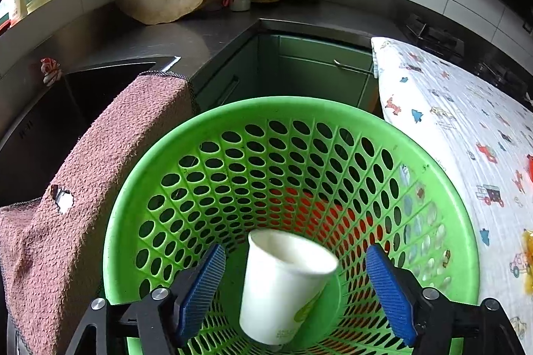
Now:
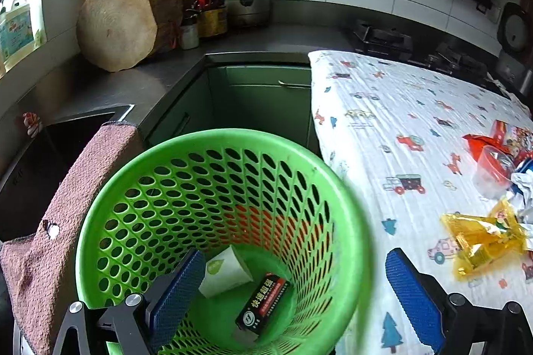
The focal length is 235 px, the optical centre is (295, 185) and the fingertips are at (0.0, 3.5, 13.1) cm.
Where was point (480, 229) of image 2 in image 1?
out of view
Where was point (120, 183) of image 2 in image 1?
[175, 147]
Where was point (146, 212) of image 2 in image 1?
[199, 187]
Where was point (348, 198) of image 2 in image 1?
[460, 203]
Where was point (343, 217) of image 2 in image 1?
[457, 223]
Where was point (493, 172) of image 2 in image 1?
out of view
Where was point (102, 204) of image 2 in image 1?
[147, 172]
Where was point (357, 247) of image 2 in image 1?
[473, 257]
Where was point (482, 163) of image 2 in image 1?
out of view
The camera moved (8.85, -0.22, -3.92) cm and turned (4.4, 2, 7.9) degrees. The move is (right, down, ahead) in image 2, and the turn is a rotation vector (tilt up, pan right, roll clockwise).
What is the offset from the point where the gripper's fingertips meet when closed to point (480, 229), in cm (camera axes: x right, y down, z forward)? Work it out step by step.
Match in image 1: out of view, so can't triangulate
Estimated depth ≈ 15.2 cm
Right of the camera ≈ 15.8 cm
Down from the camera ≈ 3.8 cm
From the fingertips = (right, down, depth) − fingertips = (15.8, 3.8, 15.2) − (0.0, 3.5, 13.1) = (15.8, 0.3, 2.1) cm
Between the fingers? no
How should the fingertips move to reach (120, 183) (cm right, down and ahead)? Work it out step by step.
Match in image 1: (175, 147)
Lens distortion: too large to triangulate
Estimated depth ≈ 20.5 cm
Right of the camera ≈ -19.3 cm
Down from the camera ≈ -0.2 cm
From the fingertips = (right, down, depth) − fingertips = (-19.3, -0.2, 20.5) − (0.0, 3.5, 13.1) = (-19.3, -3.7, 7.4) cm
Between the fingers? no
